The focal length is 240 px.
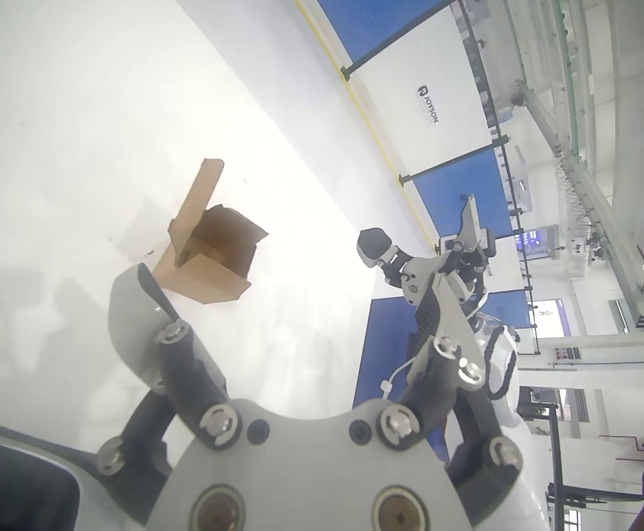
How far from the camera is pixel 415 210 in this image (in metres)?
3.485

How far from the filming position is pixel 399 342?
25.68 inches

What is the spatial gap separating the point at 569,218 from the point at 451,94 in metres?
4.578

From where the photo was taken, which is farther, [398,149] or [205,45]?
[398,149]

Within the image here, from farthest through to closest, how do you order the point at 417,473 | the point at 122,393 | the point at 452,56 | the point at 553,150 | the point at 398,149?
the point at 553,150 > the point at 398,149 > the point at 452,56 > the point at 122,393 > the point at 417,473

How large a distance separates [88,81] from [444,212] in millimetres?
3809

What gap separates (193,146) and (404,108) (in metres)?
2.944

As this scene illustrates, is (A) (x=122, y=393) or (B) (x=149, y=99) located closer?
(A) (x=122, y=393)

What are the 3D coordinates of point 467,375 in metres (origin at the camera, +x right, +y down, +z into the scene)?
(0.051, 0.036, 0.077)

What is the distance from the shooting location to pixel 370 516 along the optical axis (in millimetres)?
45

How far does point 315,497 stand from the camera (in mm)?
47

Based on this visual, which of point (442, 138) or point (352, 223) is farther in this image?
point (442, 138)

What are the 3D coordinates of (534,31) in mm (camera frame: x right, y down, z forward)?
(3192, -3364, 2979)

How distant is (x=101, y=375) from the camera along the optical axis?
24.0 cm

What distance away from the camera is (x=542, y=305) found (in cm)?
503.1

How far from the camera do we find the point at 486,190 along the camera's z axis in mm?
2930

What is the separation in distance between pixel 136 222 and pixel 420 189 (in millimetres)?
3546

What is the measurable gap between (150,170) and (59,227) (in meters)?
0.127

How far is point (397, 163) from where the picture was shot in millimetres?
3101

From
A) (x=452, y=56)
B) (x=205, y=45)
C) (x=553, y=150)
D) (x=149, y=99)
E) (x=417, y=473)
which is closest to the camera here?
(x=417, y=473)

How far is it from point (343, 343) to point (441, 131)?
2973 mm

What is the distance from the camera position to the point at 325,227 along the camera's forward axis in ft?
1.964

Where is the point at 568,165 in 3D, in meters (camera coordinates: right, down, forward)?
(4.641, -1.819, 4.005)
